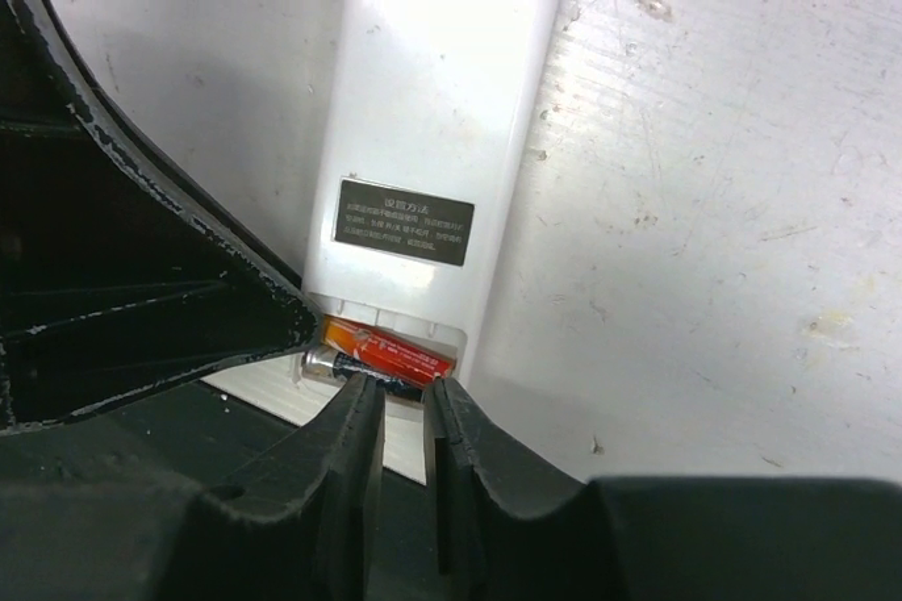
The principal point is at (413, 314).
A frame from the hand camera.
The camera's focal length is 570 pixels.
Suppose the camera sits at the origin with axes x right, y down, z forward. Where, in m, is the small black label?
[-0.003, -0.025, 0.154]
